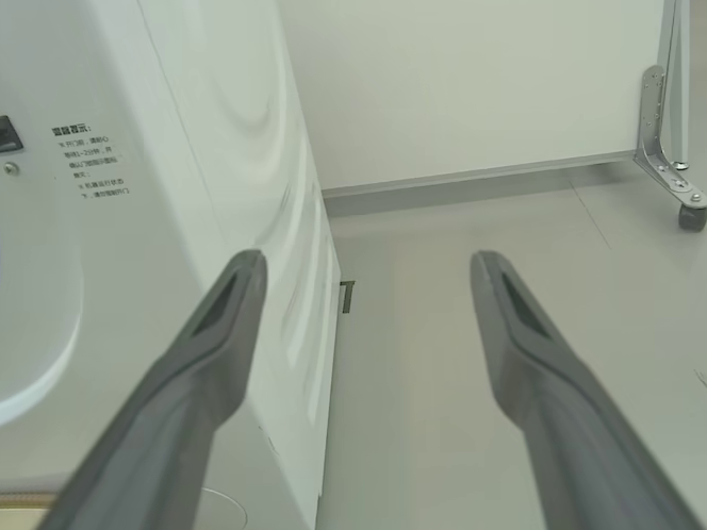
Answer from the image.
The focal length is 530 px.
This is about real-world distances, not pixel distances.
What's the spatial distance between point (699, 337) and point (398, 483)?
Close to 46 centimetres.
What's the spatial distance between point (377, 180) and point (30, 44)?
Close to 82 centimetres.
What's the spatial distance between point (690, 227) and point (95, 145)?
Close to 97 centimetres.
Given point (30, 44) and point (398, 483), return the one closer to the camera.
Closer: point (30, 44)
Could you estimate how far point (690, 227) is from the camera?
The camera is 92 centimetres from point (690, 227).
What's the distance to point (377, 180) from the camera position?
105 centimetres, roughly.
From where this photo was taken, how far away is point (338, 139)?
I'd say 101 centimetres.
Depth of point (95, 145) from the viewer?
About 30 centimetres.
